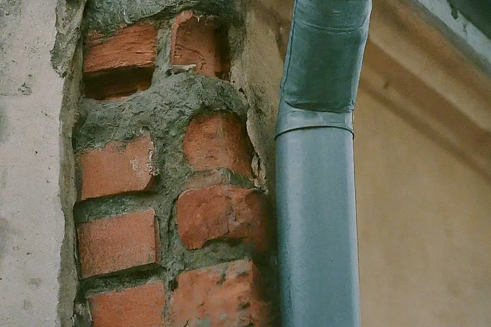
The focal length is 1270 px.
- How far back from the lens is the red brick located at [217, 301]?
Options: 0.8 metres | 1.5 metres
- 1.5 metres
